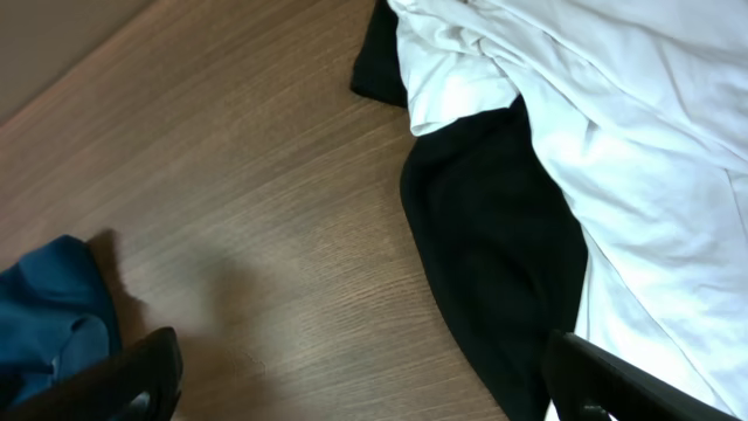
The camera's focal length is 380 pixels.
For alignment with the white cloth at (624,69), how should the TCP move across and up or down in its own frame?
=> right by 14.8 centimetres; up by 5.5 centimetres
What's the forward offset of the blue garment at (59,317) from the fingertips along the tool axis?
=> 19.9 centimetres
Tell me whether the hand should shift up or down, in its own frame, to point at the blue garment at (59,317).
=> down
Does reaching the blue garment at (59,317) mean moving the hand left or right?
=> left
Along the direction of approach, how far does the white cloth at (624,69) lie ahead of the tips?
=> 16.3 centimetres
